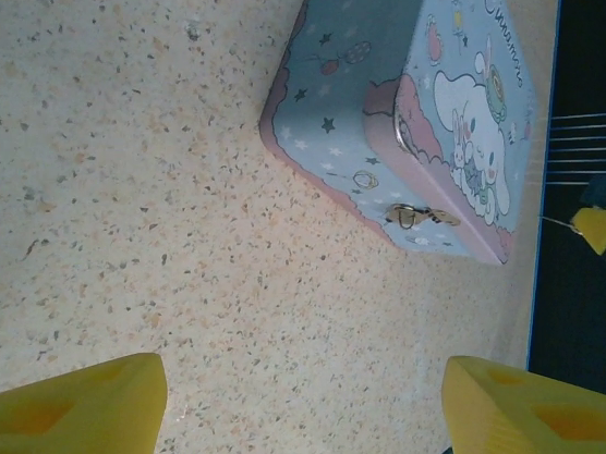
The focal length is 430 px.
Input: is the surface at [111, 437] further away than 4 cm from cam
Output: yes
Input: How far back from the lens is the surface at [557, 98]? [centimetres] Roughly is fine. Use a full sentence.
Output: The surface at [557, 98] appears at a camera distance of 71 cm.
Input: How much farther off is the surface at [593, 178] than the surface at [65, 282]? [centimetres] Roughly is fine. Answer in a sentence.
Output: The distance from the camera to the surface at [593, 178] minus the distance to the surface at [65, 282] comes out to 53 cm.
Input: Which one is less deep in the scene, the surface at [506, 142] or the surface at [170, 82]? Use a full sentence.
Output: Checking the surface at [506, 142] against the surface at [170, 82], the one with less depth is the surface at [170, 82].
